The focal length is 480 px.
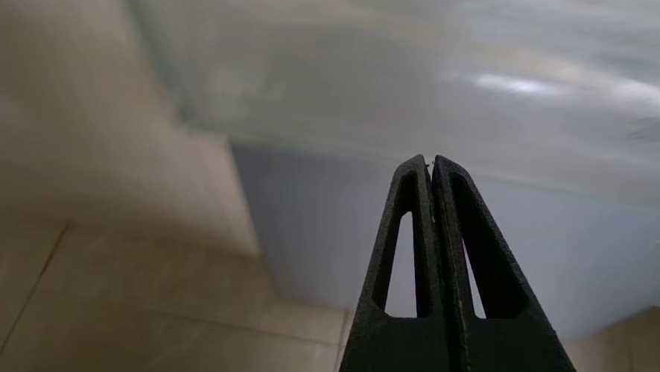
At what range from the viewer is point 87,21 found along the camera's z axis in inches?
20.13

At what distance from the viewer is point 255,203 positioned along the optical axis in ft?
2.042

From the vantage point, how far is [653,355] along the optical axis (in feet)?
2.855

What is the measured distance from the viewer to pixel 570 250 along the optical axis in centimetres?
58.2

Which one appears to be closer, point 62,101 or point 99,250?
point 62,101

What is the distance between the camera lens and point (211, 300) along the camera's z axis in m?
0.961

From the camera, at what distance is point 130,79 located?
0.578 m

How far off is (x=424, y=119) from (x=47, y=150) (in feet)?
2.041

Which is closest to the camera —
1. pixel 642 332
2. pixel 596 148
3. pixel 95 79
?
pixel 596 148

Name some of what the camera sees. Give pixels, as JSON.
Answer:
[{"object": "fridge drawer", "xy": [507, 51]}]

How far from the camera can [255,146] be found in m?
0.505

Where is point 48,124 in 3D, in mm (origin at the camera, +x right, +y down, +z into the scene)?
(-381, -85, 708)

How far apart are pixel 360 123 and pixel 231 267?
0.636 m

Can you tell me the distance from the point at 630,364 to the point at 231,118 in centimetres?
88.0

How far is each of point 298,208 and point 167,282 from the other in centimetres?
48.4

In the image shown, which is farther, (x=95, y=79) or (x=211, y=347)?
(x=211, y=347)

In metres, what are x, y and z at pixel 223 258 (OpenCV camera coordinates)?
(-0.209, 0.145, 1.002)

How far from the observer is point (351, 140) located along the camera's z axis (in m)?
0.458
